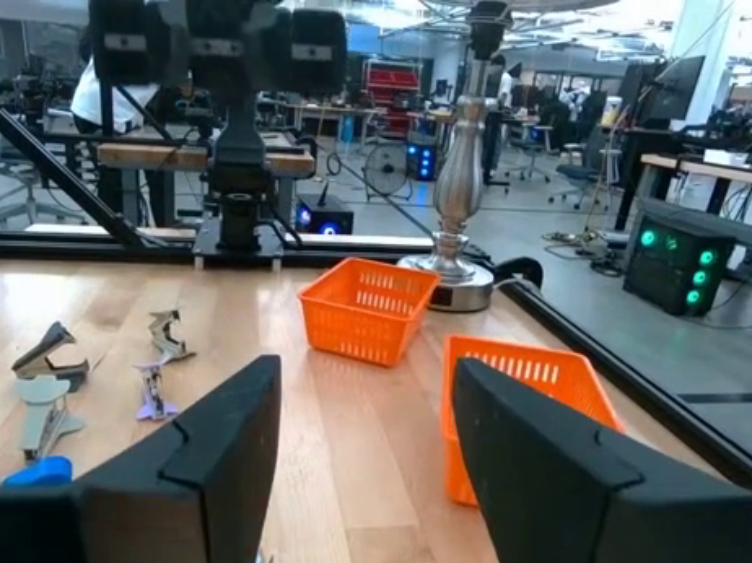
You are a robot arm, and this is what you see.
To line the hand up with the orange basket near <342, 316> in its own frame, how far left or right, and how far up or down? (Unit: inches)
right 0.2; down 5.5
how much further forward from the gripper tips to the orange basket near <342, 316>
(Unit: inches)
14.1
